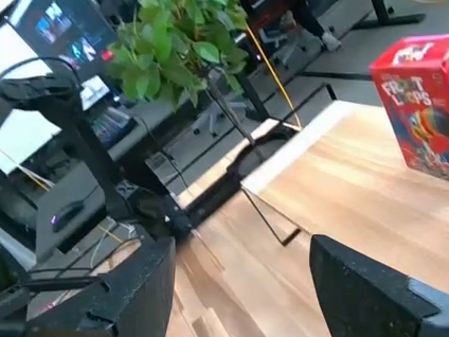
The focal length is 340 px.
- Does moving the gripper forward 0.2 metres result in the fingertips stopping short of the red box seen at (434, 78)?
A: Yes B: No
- B
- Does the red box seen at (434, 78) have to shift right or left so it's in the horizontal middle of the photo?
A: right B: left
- B
